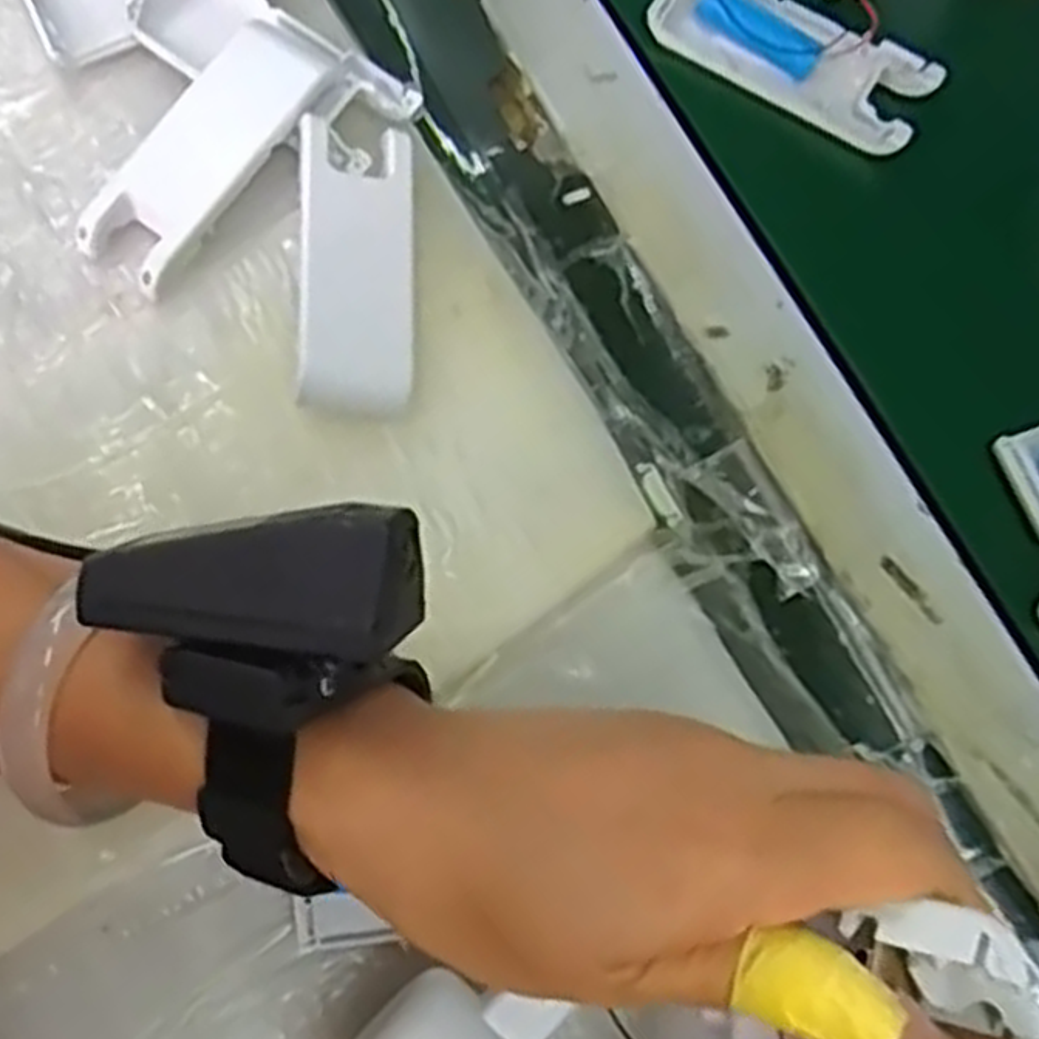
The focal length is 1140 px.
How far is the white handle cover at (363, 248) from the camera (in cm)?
38.1
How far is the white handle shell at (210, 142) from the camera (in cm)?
39.5
